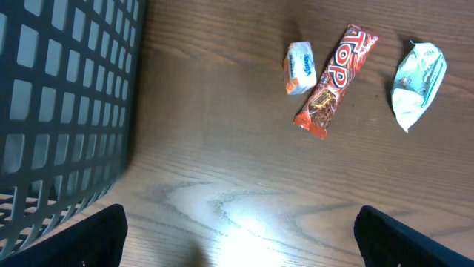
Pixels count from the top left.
Compared with the spot now at the image centre, does the red candy bar slip out of the picture earlier or later when the camera turns left? Answer: earlier
Ranked by vertical place in the image, with rank 1 nearest the top edge, which of the red candy bar or the teal packet at (422,67) has the lower-numbered rank? Answer: the teal packet
Ranking the objects by how close they appear to the image's bottom edge, closest first, does the red candy bar rank above the teal packet at (422,67)? Answer: yes
If the arm adds an item to the right end of the row formed by the red candy bar and the teal packet at (422,67), which one does it go next to, the teal packet at (422,67) or the red candy bar? Answer: the teal packet
The teal packet at (422,67) would end up on which side, left or right, if the picture were turned through 180°? Answer: left
